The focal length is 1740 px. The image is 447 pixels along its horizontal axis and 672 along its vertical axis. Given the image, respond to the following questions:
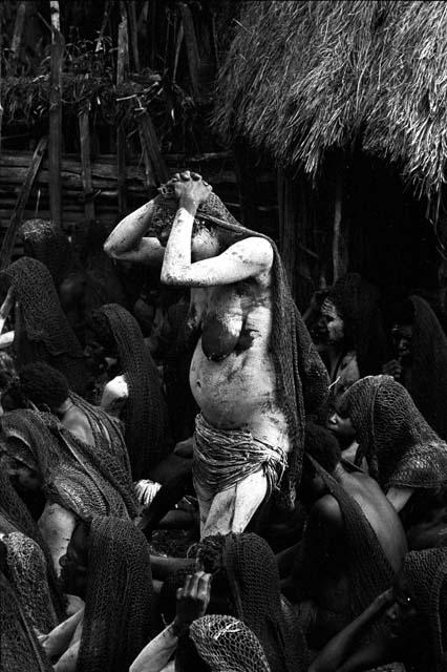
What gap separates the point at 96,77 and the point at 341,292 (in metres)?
3.23

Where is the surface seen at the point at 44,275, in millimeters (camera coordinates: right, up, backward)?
(-1034, 349, -10031)

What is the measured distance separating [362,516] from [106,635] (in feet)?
4.26

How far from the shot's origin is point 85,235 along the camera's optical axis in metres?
11.2

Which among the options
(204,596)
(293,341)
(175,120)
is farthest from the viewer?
(175,120)

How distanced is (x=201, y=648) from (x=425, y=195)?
5496mm

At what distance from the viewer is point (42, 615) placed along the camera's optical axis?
6.79m

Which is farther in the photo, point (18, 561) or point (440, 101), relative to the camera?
point (440, 101)

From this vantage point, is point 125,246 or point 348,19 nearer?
point 125,246

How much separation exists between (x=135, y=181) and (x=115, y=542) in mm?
5822

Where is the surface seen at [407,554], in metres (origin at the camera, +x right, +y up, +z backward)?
(0.69, -0.82, -6.51)

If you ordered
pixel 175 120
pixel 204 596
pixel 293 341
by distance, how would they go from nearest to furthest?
pixel 204 596
pixel 293 341
pixel 175 120

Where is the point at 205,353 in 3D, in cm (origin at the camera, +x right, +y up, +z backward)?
(-7, -7, -701)

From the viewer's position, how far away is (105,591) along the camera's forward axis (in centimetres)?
651

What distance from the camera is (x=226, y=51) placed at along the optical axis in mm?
11797

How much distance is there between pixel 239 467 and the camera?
23.0 feet

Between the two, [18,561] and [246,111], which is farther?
[246,111]

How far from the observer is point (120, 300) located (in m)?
11.1

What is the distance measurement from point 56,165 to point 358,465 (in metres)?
4.21

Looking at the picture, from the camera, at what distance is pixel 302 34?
419 inches

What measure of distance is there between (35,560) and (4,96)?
6040 millimetres

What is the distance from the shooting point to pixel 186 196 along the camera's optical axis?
7.02m

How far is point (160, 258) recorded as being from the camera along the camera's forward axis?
7.38 meters
